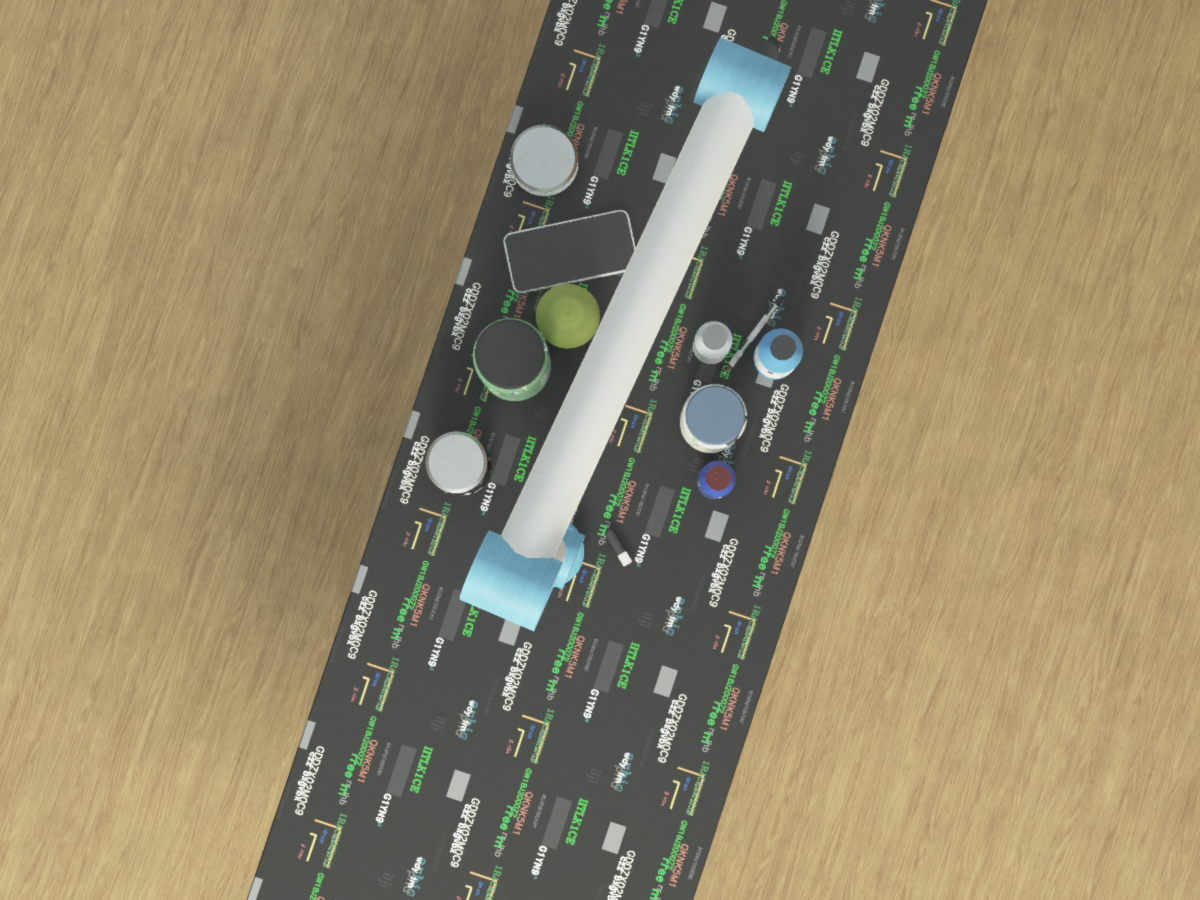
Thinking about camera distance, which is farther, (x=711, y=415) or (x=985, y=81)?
(x=985, y=81)

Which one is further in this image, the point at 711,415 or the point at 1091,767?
the point at 1091,767

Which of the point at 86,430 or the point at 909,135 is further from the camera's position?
the point at 86,430

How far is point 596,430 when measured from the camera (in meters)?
2.06

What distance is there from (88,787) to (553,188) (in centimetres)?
151.0

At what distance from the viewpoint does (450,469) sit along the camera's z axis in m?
2.68

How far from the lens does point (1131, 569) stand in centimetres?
372.3

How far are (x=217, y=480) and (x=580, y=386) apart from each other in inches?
70.16

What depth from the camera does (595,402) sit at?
2.06 meters

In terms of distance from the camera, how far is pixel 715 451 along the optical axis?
2.75 meters

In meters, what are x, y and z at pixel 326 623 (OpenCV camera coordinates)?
(-0.455, 0.289, 3.723)

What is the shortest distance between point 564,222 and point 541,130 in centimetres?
11.7

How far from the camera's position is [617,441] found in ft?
9.15

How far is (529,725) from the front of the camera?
2.77m

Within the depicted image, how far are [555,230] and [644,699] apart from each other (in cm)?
59.5

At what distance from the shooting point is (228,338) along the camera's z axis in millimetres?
3749

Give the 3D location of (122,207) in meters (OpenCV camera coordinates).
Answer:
(-0.803, -0.408, 3.762)
